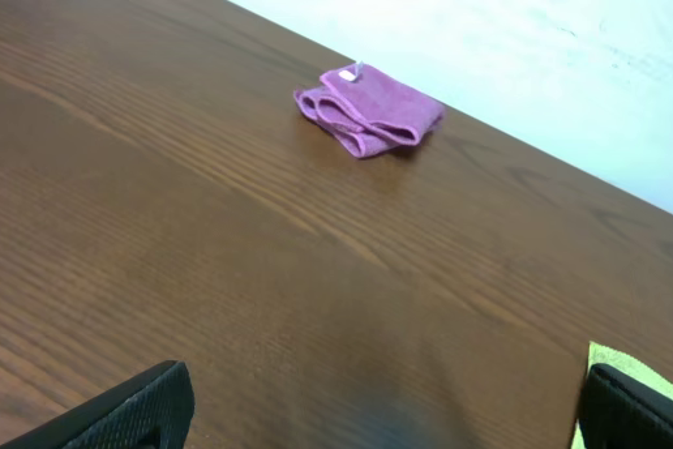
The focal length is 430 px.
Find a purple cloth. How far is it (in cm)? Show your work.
Location: (377, 115)
Edges: (318, 87), (419, 141)
Apparent size = √((419 − 318)² + (141 − 87)²) = 115 px
Actual size ≈ 11.5 cm
Depth = focal length × actual size / apparent size = 430 × 11.5 / 115 = 43.0 cm
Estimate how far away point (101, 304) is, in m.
0.24
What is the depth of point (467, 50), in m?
0.57
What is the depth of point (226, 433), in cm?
21.1
